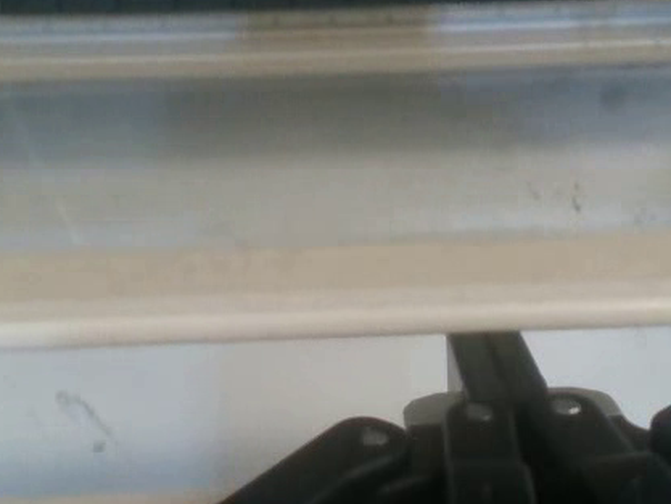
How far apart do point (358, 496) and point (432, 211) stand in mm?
271

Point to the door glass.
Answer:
[361, 156]

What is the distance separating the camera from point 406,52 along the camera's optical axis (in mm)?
401

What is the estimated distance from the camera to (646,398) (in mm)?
365

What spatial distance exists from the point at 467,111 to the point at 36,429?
0.211m

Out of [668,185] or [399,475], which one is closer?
[399,475]

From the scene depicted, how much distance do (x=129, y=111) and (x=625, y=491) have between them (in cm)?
32.3

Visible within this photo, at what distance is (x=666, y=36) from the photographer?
408mm

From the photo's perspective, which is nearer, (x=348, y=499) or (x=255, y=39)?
(x=348, y=499)

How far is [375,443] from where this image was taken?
5.21 inches

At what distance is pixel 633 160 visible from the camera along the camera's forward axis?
0.401 m

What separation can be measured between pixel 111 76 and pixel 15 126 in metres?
0.045

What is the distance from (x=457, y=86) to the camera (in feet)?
1.341

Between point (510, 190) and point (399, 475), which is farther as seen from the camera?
point (510, 190)

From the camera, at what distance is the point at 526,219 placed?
38.9 cm

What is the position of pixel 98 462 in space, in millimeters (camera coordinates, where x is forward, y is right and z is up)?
(352, -85, -76)

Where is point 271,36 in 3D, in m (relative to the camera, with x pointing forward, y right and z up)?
(0.392, -0.026, 0.088)

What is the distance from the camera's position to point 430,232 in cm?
38.7
